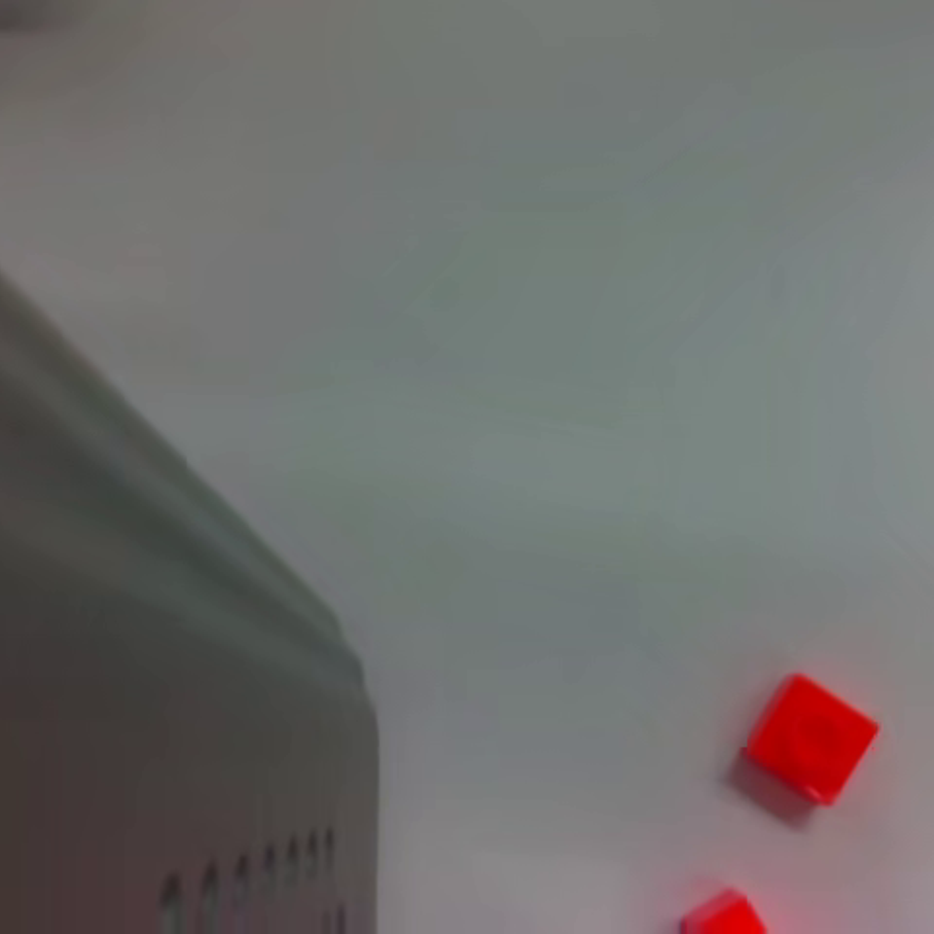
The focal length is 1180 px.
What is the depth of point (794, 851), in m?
0.199
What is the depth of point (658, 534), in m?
0.213
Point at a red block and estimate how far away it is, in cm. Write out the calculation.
Position in the image: (812, 738)
Edges: (784, 779), (836, 700)
Apparent span = √((836 − 784)² + (779 − 700)²) = 95 px
Real span ≈ 1.6 cm
Depth = focal length × real span / apparent span = 1180 × 1.6 / 95 = 19.9 cm
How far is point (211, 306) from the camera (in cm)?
22.9
